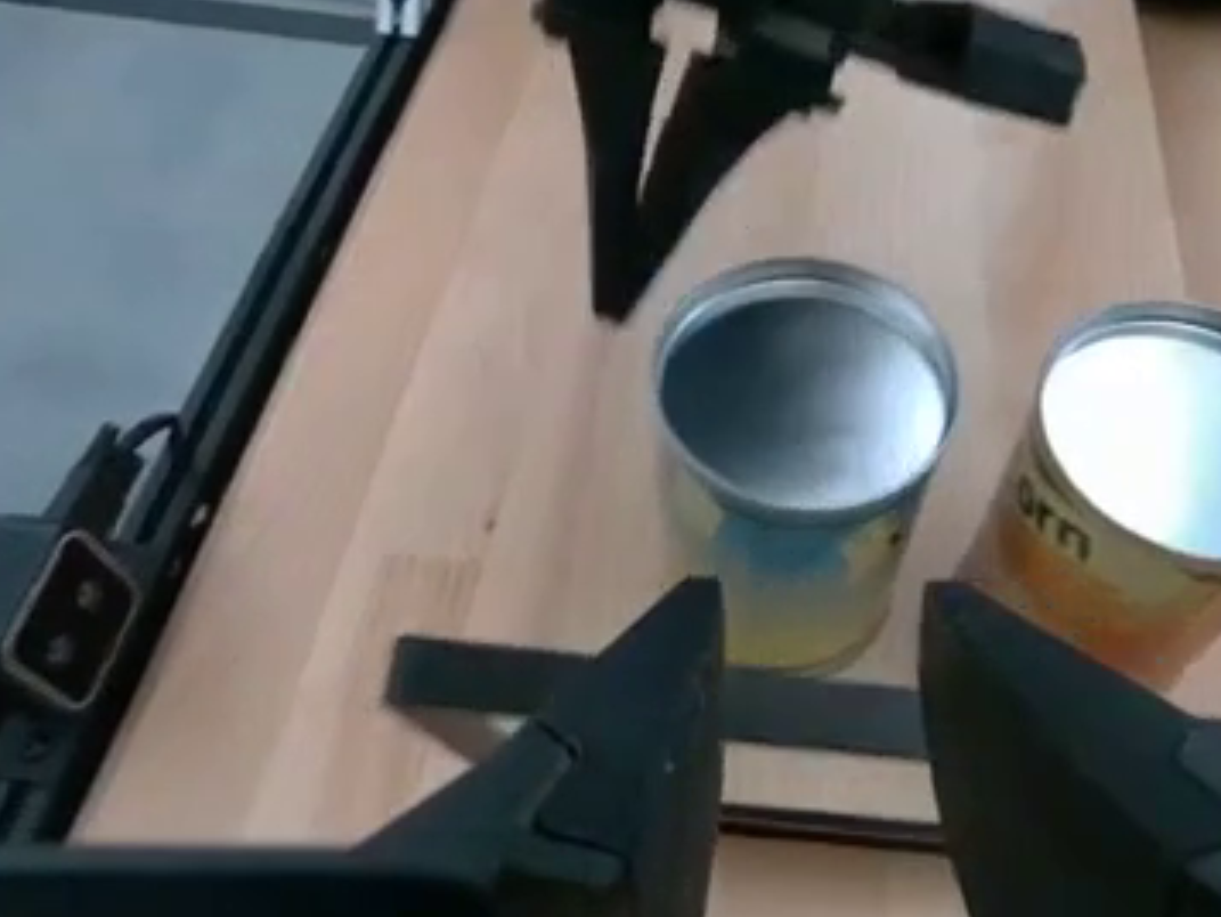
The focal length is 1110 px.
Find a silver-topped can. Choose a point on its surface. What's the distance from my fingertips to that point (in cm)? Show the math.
Where the fingertips would meet: at (827, 640), depth ≈ 10.9 cm
Silver-topped can: at (805, 357), depth ≈ 24.4 cm
Ahead = object depth - fingertip depth = 24.4 - 10.9 = 13.5 cm
Right of the fingertips ≈ 0.8 cm
Down from the fingertips ≈ -3.9 cm
Distance = sqrt(ahead^2 + right^2 + down^2) = sqrt(13.5^2 + 0.8^2 + (-3.9)^2) = 14.1 cm
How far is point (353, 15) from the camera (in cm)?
186.3
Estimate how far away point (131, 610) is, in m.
0.340
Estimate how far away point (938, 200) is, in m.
0.405
